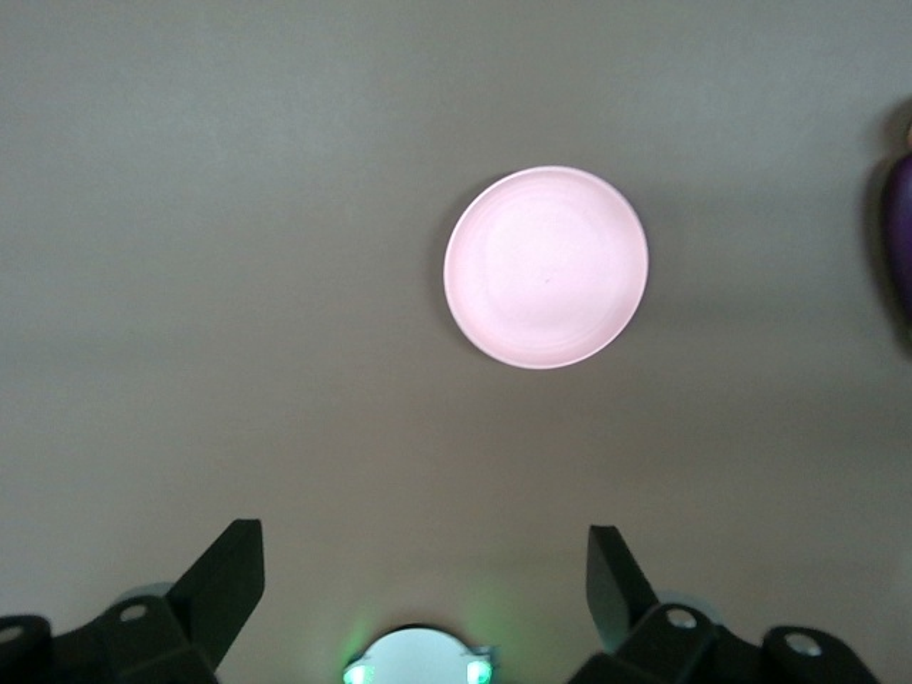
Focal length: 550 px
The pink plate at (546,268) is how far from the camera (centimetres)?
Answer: 55.6 centimetres.
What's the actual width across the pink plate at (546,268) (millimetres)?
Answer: 199 millimetres.
